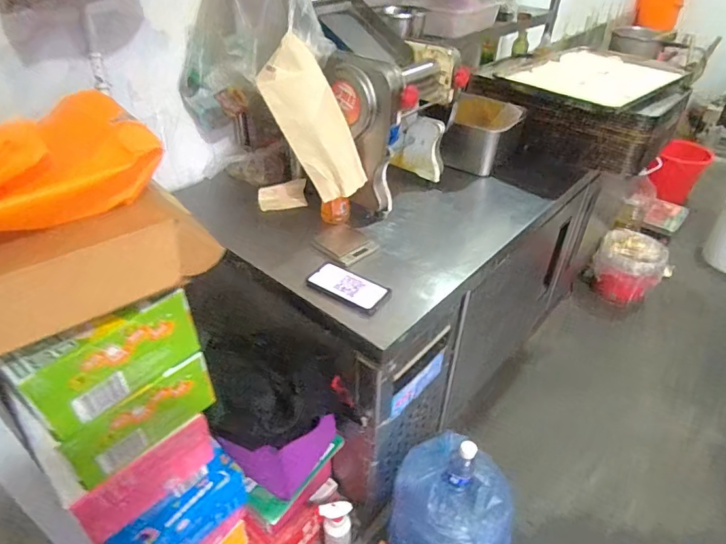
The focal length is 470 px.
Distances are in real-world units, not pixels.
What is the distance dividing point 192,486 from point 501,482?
651mm

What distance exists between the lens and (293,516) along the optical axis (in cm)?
115.0

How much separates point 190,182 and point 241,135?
20.3 centimetres

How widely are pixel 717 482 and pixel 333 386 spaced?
135.8 cm

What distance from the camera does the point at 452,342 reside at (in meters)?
1.12

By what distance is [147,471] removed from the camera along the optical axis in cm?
67.8

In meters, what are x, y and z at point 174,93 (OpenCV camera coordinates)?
(-0.491, -0.467, 1.216)

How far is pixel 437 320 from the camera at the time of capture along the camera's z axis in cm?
98.5

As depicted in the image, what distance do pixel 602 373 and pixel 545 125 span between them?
1.06 metres

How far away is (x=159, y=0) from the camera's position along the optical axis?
1.09 metres

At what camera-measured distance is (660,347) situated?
192.0 centimetres

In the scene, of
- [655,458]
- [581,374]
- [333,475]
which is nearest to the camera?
[333,475]

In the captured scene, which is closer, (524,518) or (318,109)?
(318,109)

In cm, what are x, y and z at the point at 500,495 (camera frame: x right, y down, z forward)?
(30.2, 49.1, 102.1)

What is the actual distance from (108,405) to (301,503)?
729 mm

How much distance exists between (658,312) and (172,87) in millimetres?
2167

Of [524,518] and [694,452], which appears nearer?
[524,518]

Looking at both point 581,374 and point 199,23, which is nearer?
point 199,23

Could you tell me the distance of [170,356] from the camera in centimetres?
62.9

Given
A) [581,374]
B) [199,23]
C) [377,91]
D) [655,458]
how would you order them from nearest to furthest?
[377,91]
[199,23]
[655,458]
[581,374]

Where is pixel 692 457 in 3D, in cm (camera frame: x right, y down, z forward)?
(110.4, 62.0, 155.8)

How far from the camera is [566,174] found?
1430 millimetres

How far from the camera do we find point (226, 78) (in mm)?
1153
